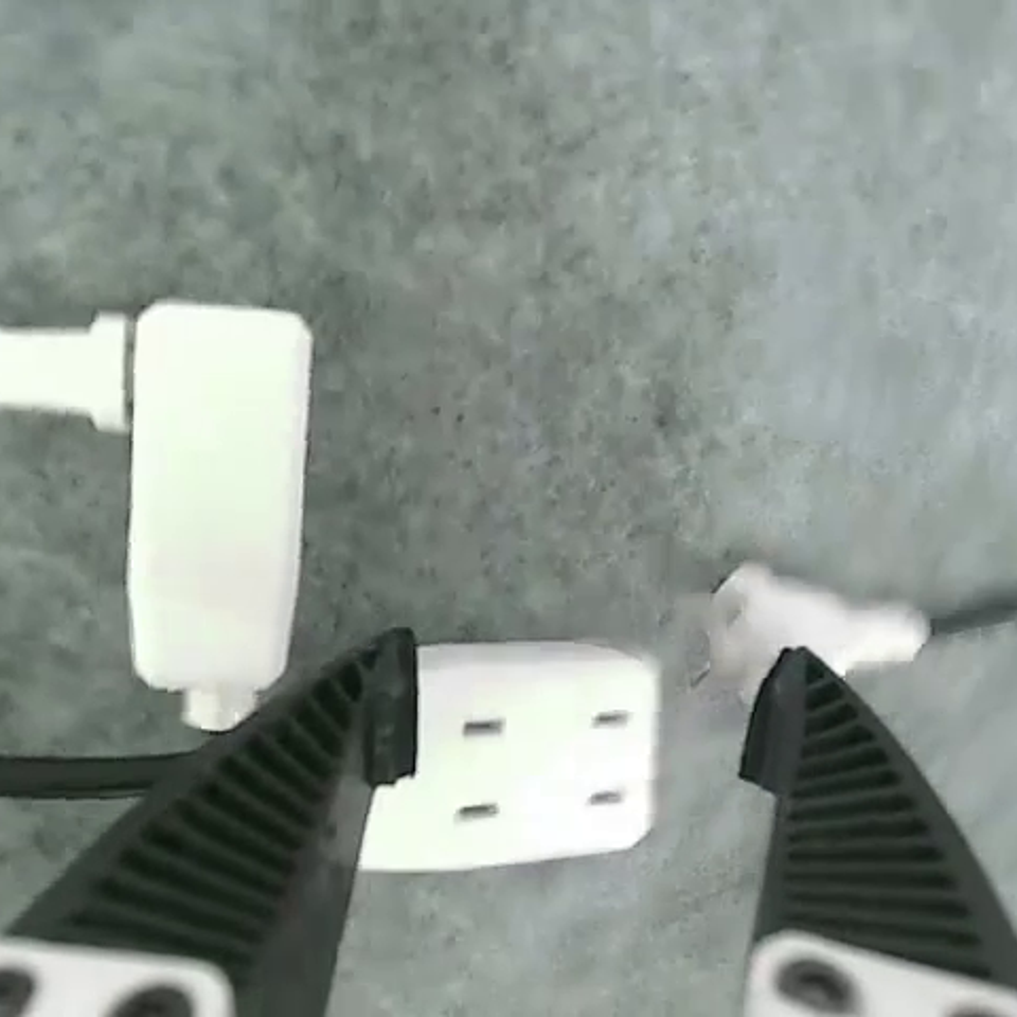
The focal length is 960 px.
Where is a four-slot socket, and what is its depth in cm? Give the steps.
Position in the image: (528, 765)
Edges: (509, 643), (509, 863)
Apparent size = 863 - 643 = 220 px
Real size ≈ 3.6 cm
Depth = focal length · real size / apparent size = 960 · 3.6 / 220 = 15.7 cm
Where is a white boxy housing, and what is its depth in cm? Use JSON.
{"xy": [221, 501], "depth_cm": 12.9}
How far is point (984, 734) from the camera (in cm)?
20.0
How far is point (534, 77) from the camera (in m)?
0.166
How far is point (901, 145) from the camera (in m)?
0.190
